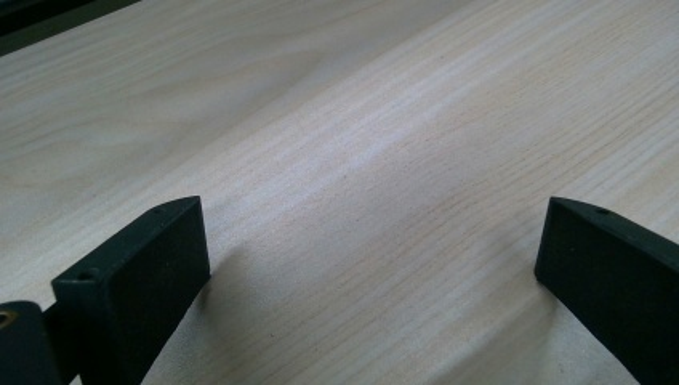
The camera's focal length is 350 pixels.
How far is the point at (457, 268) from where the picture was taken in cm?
Approximately 14.1 centimeters.
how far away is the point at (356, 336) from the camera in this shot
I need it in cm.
Approximately 13.0 centimeters.
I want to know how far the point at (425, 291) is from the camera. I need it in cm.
Approximately 13.8 centimeters.
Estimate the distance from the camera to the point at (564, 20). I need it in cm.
Approximately 20.4 centimeters.
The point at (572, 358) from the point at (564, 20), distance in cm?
Approximately 18.8 centimeters.
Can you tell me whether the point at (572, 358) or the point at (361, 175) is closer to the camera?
The point at (572, 358).
